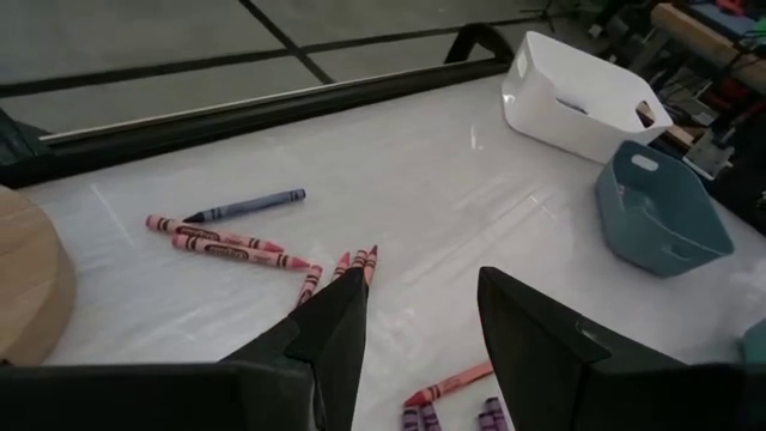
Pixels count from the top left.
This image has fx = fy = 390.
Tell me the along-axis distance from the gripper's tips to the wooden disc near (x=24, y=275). ~0.067 metres.
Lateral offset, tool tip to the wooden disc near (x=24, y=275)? 0.184 metres left.
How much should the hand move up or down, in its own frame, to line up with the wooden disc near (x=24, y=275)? 0.034 metres down.
